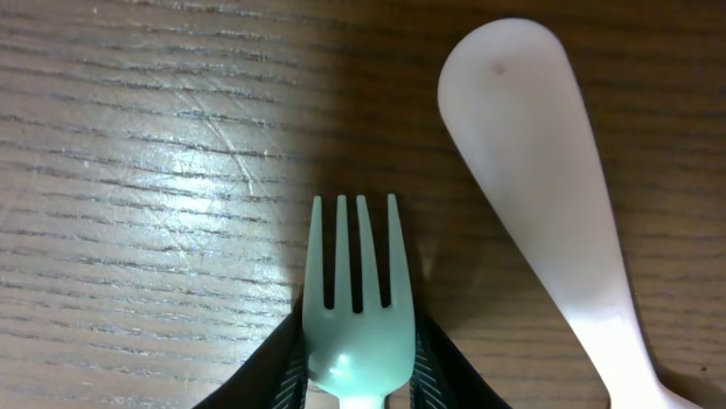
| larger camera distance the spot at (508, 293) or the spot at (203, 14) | spot at (508, 293) |
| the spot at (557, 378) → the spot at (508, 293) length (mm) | 35 |
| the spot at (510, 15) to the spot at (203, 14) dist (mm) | 53 |
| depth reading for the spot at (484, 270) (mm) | 88 |
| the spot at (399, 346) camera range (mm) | 84 |
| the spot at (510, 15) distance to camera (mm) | 64 |
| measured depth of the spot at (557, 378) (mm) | 104 |
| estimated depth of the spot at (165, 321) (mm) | 96 |
